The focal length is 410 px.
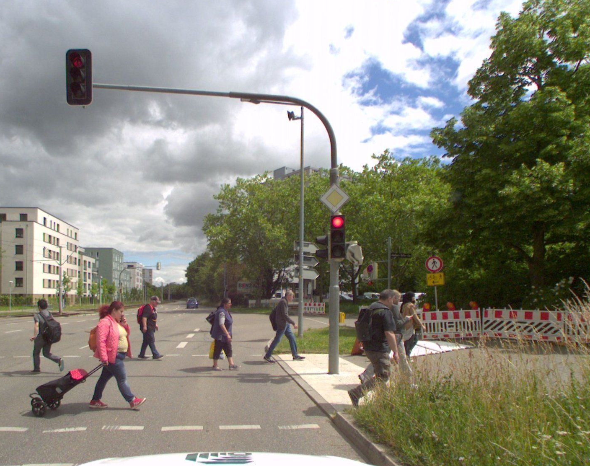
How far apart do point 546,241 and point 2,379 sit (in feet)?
60.5

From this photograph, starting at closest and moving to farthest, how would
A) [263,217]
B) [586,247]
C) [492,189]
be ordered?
[492,189], [586,247], [263,217]

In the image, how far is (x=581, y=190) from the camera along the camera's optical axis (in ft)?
48.3

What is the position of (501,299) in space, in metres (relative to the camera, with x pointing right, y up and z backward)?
(8.24, -2.83, -18.62)

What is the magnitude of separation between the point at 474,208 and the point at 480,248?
2.50 m

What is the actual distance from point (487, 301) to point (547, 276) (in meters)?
2.25

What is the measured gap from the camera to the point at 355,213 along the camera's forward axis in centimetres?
4106

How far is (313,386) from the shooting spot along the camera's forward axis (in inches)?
265

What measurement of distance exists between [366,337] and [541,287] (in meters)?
13.2

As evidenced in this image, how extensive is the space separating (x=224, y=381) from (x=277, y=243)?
1297 inches

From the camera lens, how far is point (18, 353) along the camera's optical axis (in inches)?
395

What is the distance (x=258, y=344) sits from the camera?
42.3ft

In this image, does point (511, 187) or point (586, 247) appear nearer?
point (511, 187)

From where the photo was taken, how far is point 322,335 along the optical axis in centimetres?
1514

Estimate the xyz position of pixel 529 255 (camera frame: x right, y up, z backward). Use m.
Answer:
(8.64, -1.03, -17.67)

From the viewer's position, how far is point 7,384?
6368 mm

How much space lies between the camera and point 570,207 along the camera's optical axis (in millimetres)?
14324

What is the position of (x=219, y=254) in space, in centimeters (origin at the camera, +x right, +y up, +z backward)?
(-808, -216, -4172)

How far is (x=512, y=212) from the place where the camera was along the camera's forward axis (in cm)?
1563

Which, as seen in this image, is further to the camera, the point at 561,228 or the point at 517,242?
the point at 517,242

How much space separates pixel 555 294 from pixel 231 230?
1289 inches

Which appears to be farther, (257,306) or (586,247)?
(257,306)

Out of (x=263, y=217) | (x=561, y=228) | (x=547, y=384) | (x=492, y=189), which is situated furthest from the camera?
(x=263, y=217)
